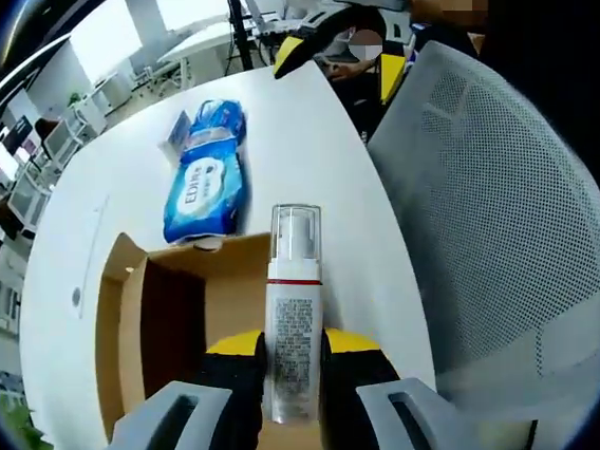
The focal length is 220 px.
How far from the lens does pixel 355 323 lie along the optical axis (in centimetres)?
22.2

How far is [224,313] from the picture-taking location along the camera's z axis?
237mm

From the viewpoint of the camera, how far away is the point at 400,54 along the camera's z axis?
12.9cm

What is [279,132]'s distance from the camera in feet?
1.286

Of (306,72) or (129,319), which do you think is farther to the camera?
(306,72)

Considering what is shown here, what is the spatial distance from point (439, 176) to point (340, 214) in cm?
14.4

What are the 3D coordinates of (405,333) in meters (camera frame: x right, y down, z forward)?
(0.119, 0.120, 0.209)

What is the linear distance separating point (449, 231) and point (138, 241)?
1.511 ft

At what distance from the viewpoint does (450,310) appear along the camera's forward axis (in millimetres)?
203

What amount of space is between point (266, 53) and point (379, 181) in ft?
6.878

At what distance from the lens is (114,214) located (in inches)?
13.62

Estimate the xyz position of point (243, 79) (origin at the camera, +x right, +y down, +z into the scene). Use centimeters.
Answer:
(-16.8, -44.3, 55.8)

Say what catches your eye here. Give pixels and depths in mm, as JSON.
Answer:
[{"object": "white pump bottle", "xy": [294, 319], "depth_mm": 97}]

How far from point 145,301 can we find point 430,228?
337mm

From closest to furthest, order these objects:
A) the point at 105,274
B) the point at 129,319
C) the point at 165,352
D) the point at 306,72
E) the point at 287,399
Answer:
the point at 287,399, the point at 165,352, the point at 129,319, the point at 105,274, the point at 306,72

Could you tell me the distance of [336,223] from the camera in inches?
11.28

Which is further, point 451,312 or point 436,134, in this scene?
point 436,134

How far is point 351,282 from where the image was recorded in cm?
24.6
